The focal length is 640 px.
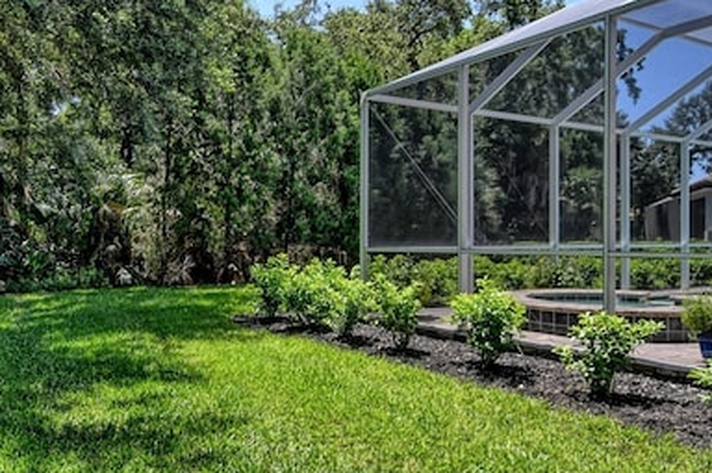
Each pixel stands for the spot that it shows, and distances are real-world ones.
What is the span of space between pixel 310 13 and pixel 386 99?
1610 cm

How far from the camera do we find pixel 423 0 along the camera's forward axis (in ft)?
87.8

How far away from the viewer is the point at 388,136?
32.1 feet

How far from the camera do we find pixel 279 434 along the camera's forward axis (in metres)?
4.17

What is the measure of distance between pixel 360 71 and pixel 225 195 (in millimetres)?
4415

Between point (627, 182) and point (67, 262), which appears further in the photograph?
point (67, 262)

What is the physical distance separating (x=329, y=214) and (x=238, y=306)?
181 inches

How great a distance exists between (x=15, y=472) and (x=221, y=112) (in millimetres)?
11552

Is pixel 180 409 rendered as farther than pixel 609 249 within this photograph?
No

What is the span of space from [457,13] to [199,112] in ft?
53.0

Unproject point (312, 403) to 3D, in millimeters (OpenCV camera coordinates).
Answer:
(-346, 1285, 4905)

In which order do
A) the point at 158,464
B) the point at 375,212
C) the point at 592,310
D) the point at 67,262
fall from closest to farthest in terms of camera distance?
the point at 158,464 < the point at 592,310 < the point at 375,212 < the point at 67,262

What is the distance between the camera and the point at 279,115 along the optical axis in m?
14.3

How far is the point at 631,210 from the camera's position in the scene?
33.5ft

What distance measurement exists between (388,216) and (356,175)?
17.4 feet

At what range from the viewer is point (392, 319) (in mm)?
7120

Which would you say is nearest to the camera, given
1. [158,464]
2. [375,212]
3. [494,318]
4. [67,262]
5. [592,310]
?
[158,464]

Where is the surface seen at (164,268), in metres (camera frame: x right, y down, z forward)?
(-4.38, 0.72, 14.10)

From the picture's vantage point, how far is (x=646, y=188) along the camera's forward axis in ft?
34.3

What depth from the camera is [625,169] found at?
33.2 feet

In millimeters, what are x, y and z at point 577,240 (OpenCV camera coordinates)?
(2982, 55, 9266)

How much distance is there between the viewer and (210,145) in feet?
46.1

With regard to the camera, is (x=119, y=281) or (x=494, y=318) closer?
(x=494, y=318)
